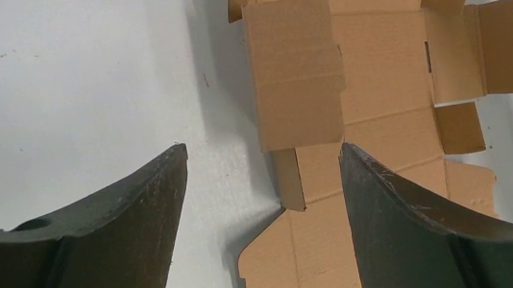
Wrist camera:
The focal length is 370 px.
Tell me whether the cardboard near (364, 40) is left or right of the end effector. Pretty sure it's right.
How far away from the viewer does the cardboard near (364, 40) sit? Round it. It's 31 cm away.
